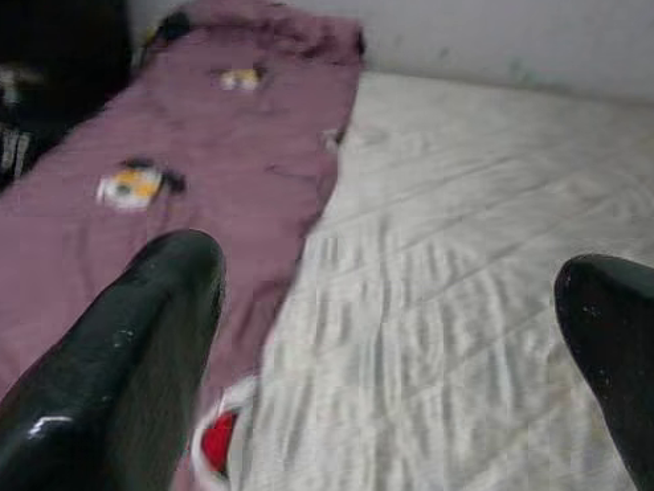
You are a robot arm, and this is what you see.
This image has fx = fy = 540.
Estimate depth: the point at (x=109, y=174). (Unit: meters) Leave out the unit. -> 0.784
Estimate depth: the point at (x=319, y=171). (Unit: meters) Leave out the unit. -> 0.834
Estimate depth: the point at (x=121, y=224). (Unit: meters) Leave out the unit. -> 0.683
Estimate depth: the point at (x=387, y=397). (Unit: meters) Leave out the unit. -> 0.518
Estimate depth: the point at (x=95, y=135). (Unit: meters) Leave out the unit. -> 0.870
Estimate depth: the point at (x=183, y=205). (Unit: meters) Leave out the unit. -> 0.725
